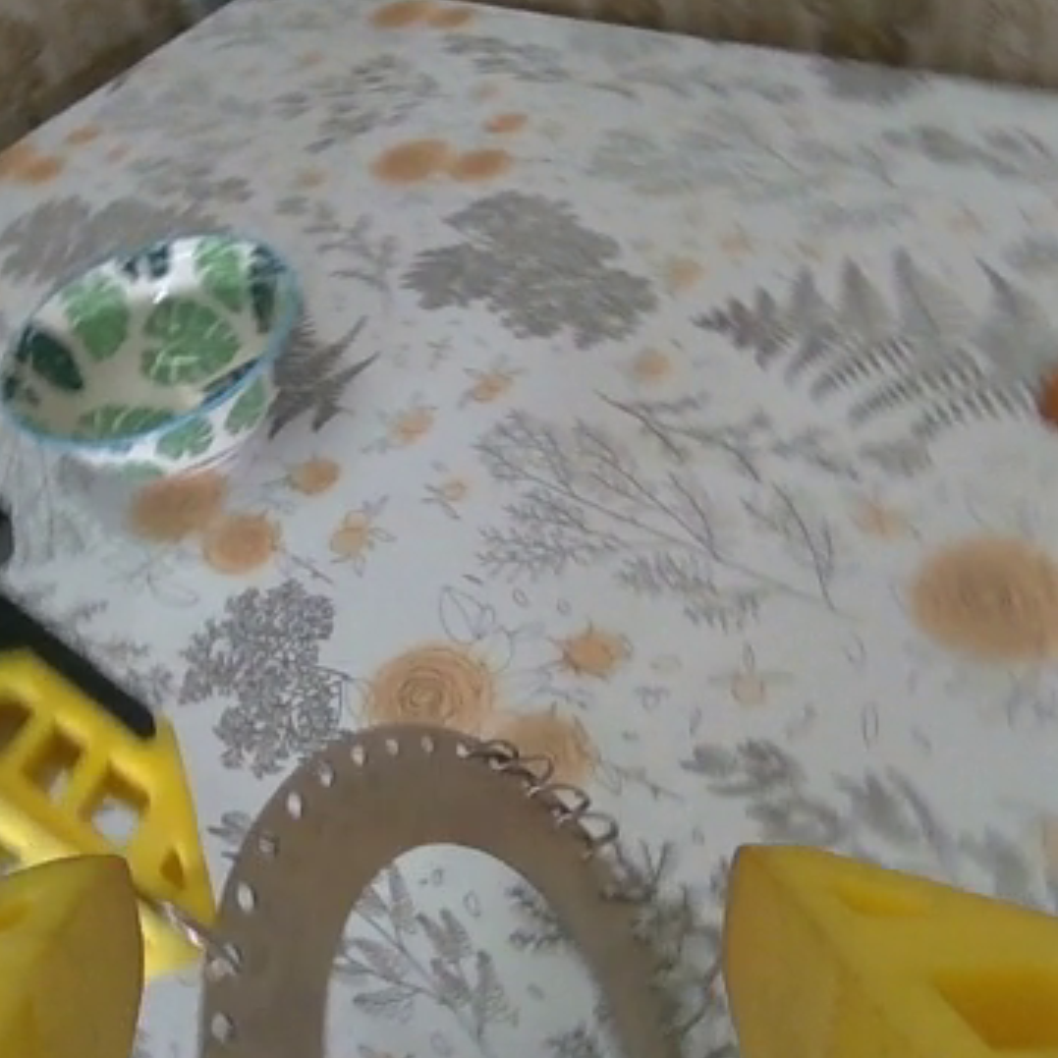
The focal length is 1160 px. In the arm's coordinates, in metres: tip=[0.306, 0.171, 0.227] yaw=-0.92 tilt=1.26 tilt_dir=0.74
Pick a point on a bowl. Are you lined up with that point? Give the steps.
Bowl: at (137, 366)
Spot straight below the gripper: below the image
Error right in the image ≈ -0.173 m
Error up in the image ≈ 0.348 m
Image right, in the arm's axes = (cos(yaw), sin(yaw)) = (cos(-0.92), sin(-0.92)) = (0.606, -0.796)
Image up, in the arm's axes = (-sin(yaw), cos(yaw)) = (0.796, 0.606)
Move = error right * image right + error up * image up = -0.173 * (0.606, -0.796) + 0.348 * (0.796, 0.606) = (0.172, 0.349) m
Goal = tip + move = (0.306, 0.171) + (0.172, 0.349) = (0.478, 0.520) m
Length of the move = sqrt(0.172^2 + 0.349^2) = 0.389 m
Lined up (within 0.02 m)? 0.389 >= 0.02, so no
